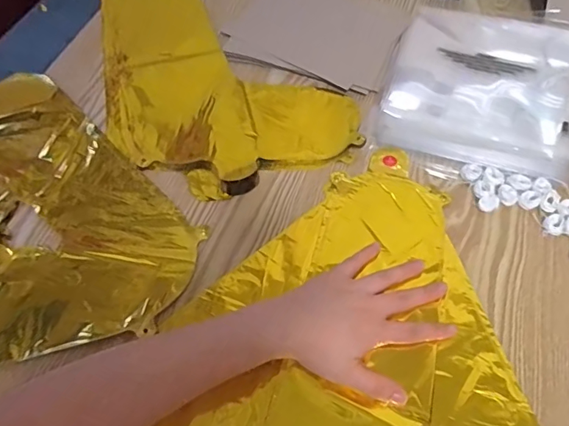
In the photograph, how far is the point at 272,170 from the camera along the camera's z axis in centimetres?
48.3

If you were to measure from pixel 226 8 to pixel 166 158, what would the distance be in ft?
0.88

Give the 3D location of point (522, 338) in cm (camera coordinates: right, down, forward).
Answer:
(20.7, 10.9, 37.7)

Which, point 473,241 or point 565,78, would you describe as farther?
point 565,78

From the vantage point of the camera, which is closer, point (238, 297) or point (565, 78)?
point (238, 297)

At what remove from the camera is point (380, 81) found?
0.55 m

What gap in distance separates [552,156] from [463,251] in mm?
150

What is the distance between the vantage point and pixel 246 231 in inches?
17.69

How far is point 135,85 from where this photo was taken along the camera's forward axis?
0.56m

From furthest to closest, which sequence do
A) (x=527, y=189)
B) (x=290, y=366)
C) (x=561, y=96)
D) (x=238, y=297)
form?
(x=561, y=96)
(x=527, y=189)
(x=238, y=297)
(x=290, y=366)

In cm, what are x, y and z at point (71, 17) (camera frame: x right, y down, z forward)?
(-31.7, -29.1, 72.3)

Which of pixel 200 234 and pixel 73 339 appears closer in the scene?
pixel 73 339

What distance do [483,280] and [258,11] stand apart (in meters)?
0.47

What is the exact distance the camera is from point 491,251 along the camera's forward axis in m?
0.43

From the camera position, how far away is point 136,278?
0.42 m

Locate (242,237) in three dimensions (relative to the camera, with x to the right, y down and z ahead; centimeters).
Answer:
(-4.0, 2.4, 44.5)

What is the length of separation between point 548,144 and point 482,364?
25.3 cm

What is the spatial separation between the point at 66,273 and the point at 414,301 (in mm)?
315

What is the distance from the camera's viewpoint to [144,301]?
1.325 ft

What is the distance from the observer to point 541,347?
372 millimetres

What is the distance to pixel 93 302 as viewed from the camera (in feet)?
1.33

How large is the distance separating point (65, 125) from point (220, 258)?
24.5 centimetres

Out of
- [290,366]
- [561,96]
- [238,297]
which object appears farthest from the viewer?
[561,96]
